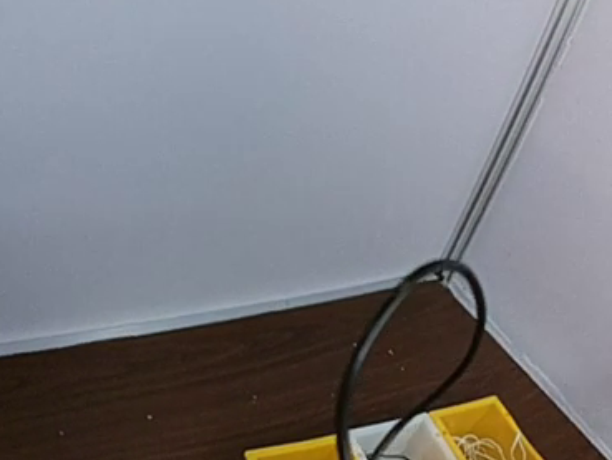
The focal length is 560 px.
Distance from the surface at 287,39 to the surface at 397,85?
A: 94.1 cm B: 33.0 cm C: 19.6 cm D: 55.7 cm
C
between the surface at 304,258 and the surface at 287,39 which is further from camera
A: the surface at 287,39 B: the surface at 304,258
B
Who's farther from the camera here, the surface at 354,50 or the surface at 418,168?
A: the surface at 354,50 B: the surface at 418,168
B
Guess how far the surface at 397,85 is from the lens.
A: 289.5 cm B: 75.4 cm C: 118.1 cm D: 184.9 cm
B
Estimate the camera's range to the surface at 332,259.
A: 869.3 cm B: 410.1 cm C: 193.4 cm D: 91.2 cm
D
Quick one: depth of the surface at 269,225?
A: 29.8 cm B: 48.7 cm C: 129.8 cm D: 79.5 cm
D
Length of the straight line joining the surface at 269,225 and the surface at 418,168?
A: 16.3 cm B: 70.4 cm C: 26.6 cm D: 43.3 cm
C
